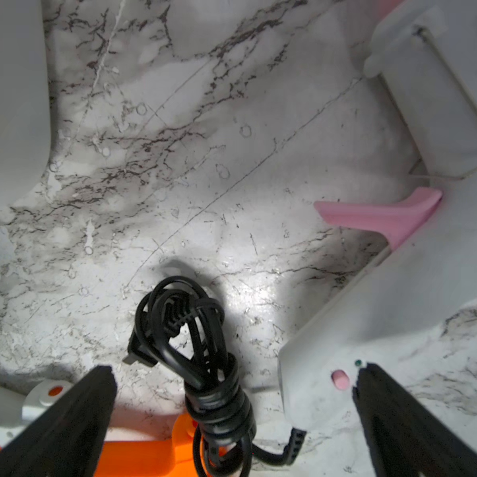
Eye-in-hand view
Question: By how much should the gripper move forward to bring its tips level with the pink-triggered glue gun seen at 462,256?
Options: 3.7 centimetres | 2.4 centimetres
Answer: 2.4 centimetres

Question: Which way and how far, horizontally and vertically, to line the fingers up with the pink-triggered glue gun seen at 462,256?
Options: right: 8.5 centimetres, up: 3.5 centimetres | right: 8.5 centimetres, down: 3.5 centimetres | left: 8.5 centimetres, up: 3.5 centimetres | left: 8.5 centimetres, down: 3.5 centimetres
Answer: right: 8.5 centimetres, up: 3.5 centimetres

